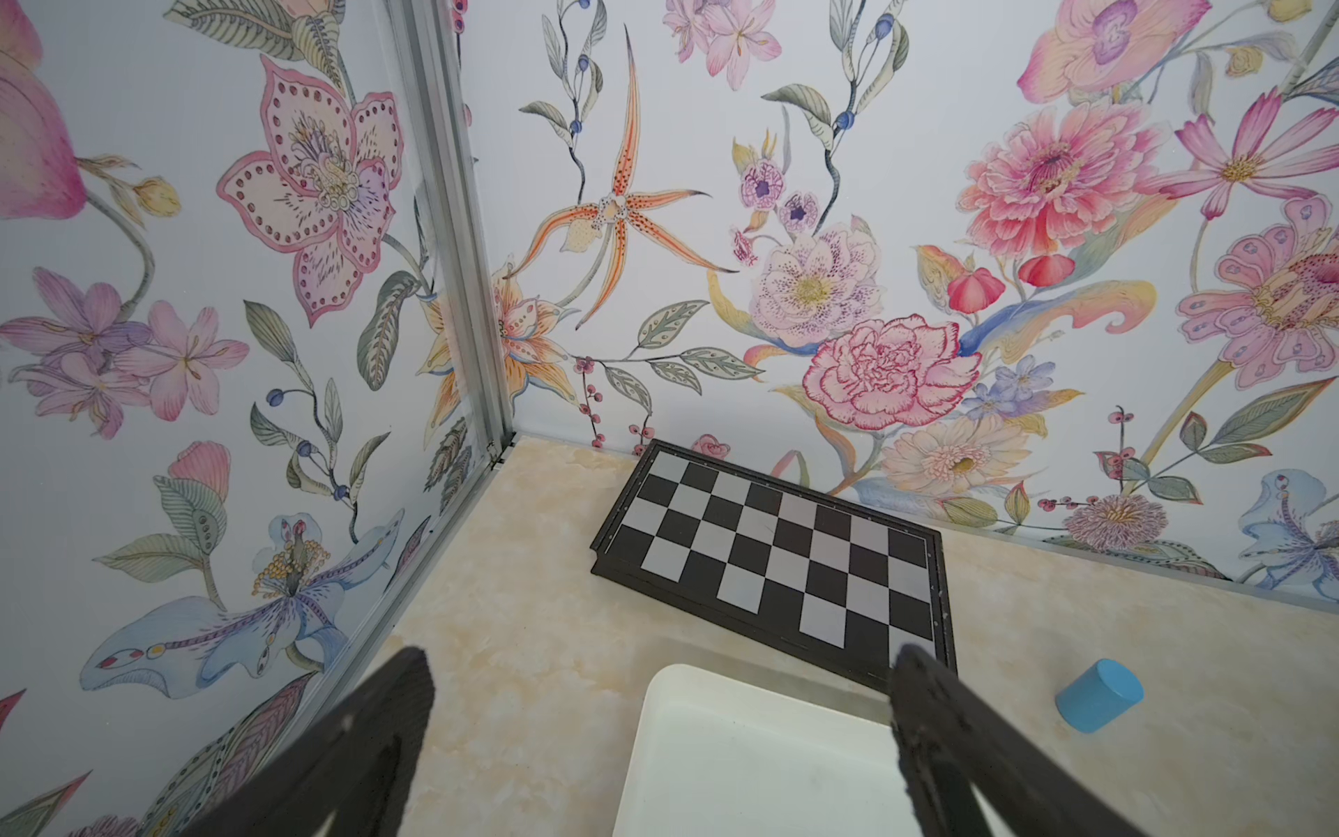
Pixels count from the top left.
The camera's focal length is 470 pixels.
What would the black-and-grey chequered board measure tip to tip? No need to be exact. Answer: Approximately 12 inches.
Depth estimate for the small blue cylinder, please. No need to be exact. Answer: Approximately 14 inches.
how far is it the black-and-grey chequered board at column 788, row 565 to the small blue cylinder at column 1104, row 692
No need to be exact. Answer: Approximately 9 inches.
